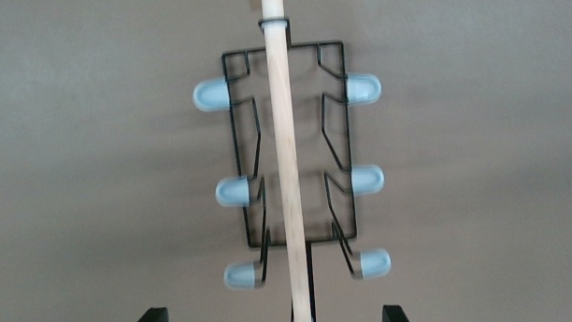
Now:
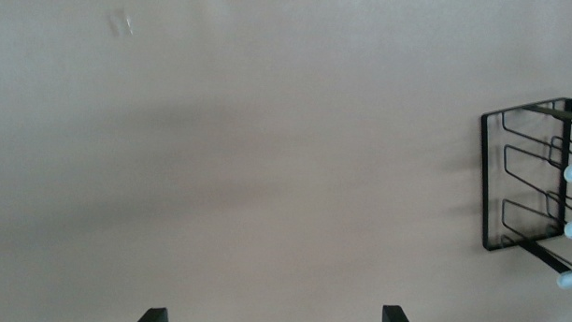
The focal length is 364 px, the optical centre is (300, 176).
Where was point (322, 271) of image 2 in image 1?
[467, 295]
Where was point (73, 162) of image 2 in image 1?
[189, 154]
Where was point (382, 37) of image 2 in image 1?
[566, 4]
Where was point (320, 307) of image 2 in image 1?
out of view
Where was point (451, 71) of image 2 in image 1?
out of view
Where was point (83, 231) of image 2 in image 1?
[192, 237]
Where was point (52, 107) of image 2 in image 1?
[173, 88]
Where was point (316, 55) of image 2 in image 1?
[483, 27]
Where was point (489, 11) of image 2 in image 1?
out of view
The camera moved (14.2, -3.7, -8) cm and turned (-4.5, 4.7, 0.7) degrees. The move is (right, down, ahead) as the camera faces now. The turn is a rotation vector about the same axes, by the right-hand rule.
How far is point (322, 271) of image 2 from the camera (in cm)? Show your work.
Match in image 1: (467, 295)
Lens distortion: small
Corrected for the turn = (467, 295) rotated by (4.5, -4.7, -0.7) degrees = (430, 259)
Disparity in x = 430 - 322 = 108 px
Pixels from centre = 430 - 300 = 130 px
Depth = (focal length × move right - pixels from centre × move ahead) / disparity = (364 × 14.2 - 130 × (-8)) / 108 = (5168.8 - (-1040)) / 108 = 6208.8 / 108 = 57.5 cm
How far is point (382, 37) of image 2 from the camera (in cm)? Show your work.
Match in image 1: (566, 4)
Lens distortion: small
Corrected for the turn = (566, 4) rotated by (4.5, -4.7, -0.7) degrees = (530, -25)
Disparity in x = 530 - 382 = 148 px
Pixels from centre = 530 - 300 = 230 px
Depth = (focal length × move right - pixels from centre × move ahead) / disparity = (364 × 14.2 - 230 × (-8)) / 148 = (5168.8 - (-1840)) / 148 = 7008.8 / 148 = 47.4 cm
